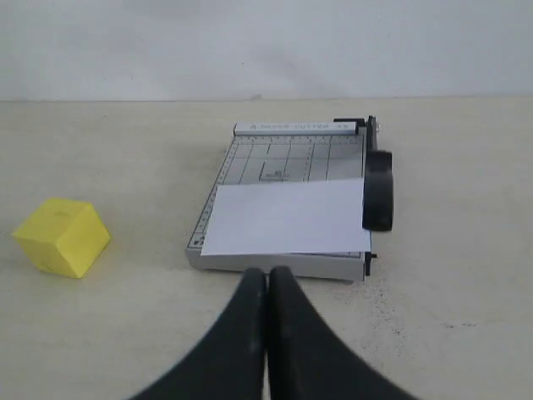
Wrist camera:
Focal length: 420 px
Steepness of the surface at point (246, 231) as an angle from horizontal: 1°
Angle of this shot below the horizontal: 42°
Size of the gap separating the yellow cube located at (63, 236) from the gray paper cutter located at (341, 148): 0.115 m
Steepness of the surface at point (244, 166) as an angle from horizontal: 1°
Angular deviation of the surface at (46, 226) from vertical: 89°
